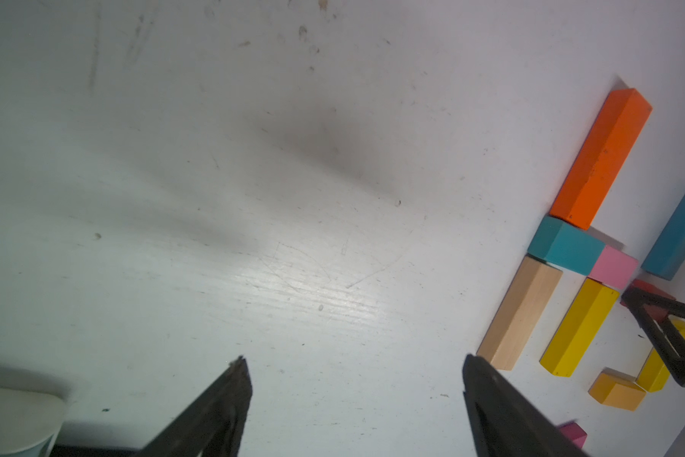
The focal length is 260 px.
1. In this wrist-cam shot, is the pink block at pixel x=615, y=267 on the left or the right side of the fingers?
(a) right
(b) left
a
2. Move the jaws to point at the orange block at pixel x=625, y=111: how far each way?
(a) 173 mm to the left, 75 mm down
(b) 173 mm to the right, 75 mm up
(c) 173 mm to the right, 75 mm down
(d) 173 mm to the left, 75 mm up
b
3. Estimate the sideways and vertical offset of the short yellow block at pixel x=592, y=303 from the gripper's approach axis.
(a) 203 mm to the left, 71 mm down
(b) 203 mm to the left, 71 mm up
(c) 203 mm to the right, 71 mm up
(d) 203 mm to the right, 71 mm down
d
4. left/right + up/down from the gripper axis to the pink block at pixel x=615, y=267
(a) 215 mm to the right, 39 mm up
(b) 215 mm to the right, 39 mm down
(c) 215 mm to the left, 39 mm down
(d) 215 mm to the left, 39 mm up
b
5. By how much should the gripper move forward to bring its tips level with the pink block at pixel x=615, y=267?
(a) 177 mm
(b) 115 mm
b
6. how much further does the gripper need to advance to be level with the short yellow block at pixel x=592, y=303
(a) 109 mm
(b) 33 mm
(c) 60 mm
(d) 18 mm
a
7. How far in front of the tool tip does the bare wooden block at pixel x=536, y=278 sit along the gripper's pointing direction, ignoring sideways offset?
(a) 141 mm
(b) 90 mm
b
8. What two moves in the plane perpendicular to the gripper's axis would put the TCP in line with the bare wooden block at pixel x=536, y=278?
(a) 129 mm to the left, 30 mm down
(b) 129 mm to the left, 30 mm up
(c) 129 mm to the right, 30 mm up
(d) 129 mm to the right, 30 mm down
d
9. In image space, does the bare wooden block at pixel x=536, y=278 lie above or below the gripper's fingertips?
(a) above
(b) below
a
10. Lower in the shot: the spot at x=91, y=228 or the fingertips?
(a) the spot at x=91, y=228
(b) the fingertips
b
